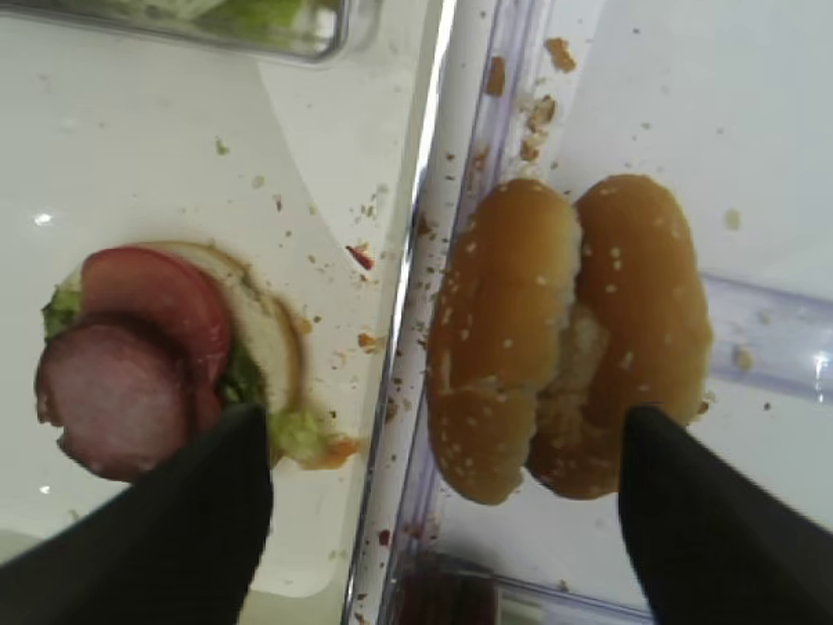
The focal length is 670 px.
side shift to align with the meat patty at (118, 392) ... left by 10 cm
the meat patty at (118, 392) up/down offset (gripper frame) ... down by 4 cm
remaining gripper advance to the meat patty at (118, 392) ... 9 cm
